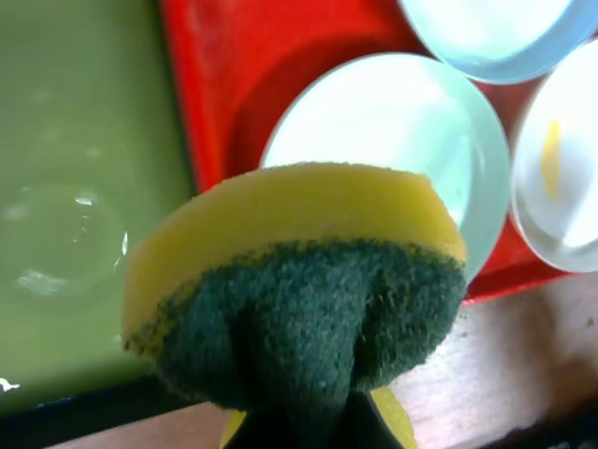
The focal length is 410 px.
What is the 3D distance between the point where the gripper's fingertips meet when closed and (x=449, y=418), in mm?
330

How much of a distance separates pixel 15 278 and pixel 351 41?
0.819ft

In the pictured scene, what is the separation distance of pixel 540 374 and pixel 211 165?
1.188ft

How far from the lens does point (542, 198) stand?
32.2cm

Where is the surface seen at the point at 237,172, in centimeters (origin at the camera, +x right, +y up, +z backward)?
(-3.9, 3.3, -25.8)

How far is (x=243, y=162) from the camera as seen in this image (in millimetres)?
257

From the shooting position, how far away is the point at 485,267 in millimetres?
328

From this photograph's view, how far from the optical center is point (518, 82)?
29.0 centimetres

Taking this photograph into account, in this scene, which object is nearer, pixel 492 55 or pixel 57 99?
pixel 57 99

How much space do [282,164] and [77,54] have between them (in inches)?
4.96

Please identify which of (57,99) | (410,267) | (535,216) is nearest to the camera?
(410,267)

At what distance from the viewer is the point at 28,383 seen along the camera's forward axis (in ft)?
0.851

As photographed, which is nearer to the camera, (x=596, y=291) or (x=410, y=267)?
(x=410, y=267)

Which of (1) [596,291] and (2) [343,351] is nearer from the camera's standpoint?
(2) [343,351]

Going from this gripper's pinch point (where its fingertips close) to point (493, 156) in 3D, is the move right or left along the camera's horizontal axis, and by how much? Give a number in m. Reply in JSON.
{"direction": "right", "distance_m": 0.140}

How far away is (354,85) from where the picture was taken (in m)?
0.257

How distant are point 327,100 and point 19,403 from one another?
27.2 cm

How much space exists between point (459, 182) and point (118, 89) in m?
0.237

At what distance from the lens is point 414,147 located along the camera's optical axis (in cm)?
28.5

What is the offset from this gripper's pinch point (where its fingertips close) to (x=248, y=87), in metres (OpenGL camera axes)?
(-0.034, 0.117, -0.153)

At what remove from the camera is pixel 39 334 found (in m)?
0.255

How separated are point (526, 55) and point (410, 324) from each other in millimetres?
292

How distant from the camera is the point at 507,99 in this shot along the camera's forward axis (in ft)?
0.957

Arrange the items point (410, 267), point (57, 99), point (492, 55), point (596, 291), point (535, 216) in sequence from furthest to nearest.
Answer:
point (596, 291)
point (535, 216)
point (492, 55)
point (57, 99)
point (410, 267)

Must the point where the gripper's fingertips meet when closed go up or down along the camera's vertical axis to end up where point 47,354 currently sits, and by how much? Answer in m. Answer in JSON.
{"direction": "down", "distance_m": 0.048}

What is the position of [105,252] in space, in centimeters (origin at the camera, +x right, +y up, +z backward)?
(-11.8, -1.7, -25.2)

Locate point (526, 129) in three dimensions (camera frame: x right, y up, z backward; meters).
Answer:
(0.174, 0.073, -0.299)
